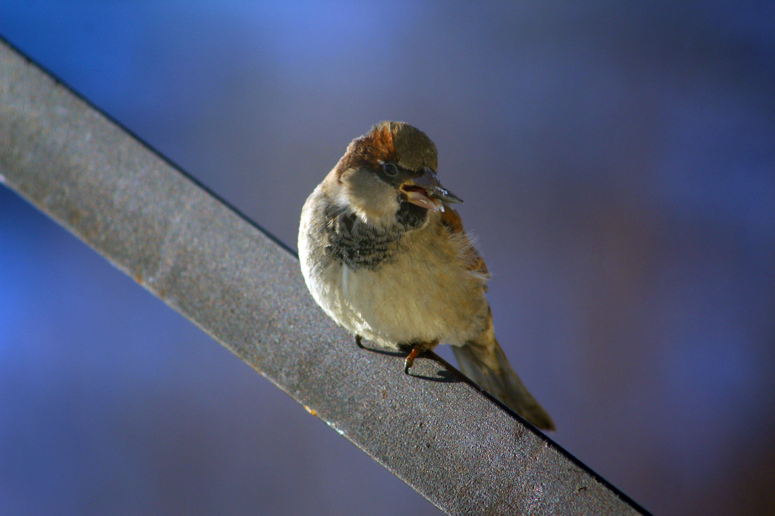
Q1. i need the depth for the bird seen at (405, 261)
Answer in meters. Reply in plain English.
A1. Estimated at 0.183 m.

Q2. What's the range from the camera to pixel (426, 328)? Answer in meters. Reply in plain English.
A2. I'd estimate 0.190 m.

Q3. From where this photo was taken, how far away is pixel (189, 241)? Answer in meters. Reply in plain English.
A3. Close to 0.192 m.

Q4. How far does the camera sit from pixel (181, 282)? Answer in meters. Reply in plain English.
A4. Around 0.192 m.

